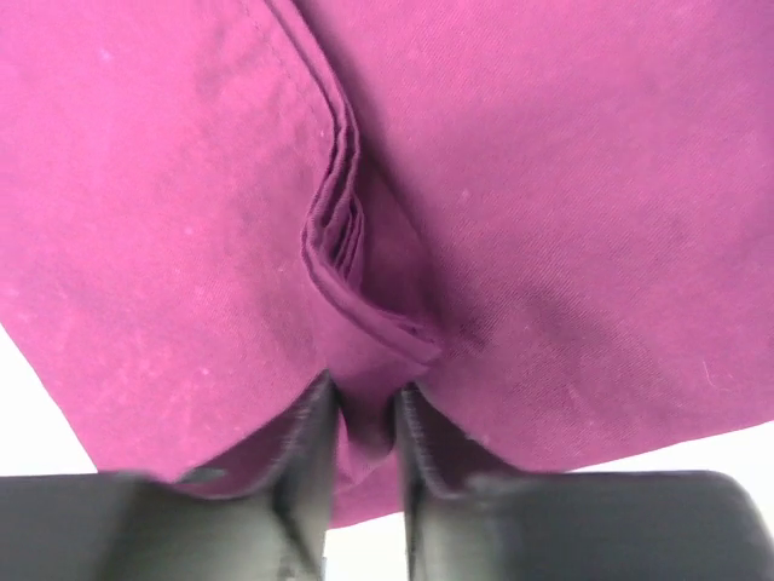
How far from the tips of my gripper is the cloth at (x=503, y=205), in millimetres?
65 millimetres
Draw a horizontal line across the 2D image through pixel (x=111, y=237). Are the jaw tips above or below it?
below
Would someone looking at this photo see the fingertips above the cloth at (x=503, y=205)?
no
